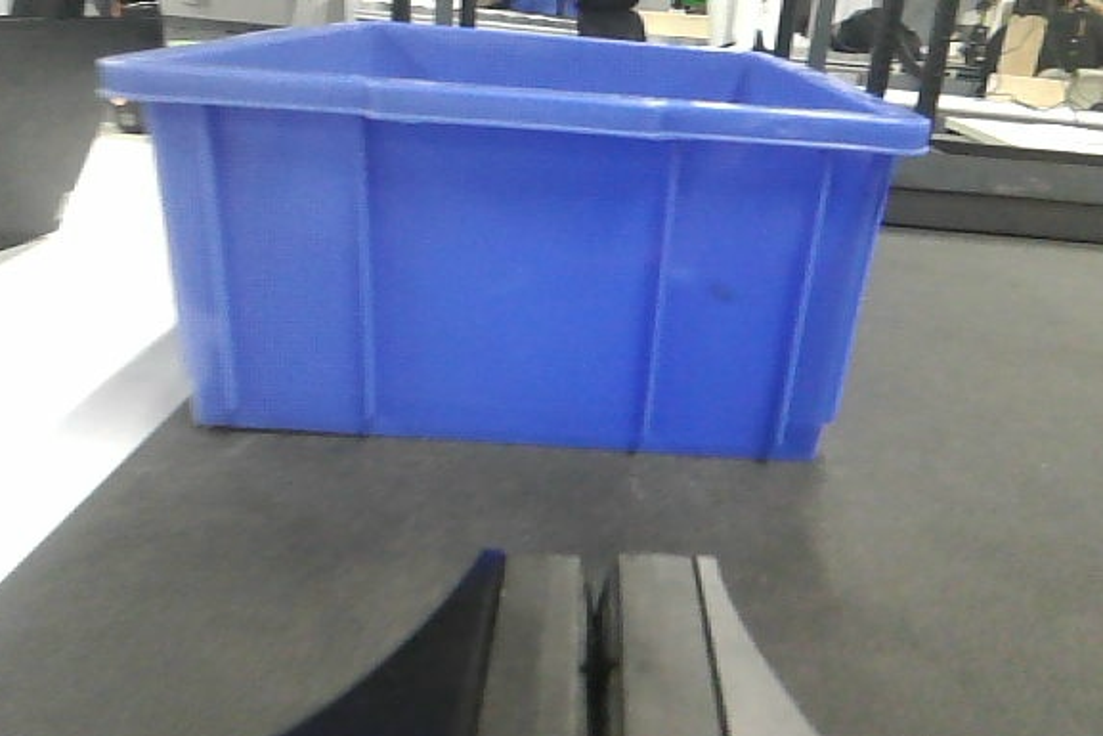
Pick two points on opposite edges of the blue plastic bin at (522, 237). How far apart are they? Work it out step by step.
Real size ≈ 31.7 cm
Endpoints: (167, 216), (868, 258)
Size in the image = √((868 − 167)² + (258 − 216)²) = 702 px
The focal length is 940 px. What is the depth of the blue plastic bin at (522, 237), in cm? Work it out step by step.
Distance = focal length × real size / size in the image = 940 × 31.7 / 702 = 42.4 cm
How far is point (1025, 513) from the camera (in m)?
0.453
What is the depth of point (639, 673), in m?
0.096
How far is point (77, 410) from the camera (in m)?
0.492
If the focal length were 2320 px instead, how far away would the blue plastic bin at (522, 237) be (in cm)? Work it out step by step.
Distance = focal length × real size / size in the image = 2320 × 31.7 / 702 = 104.8 cm
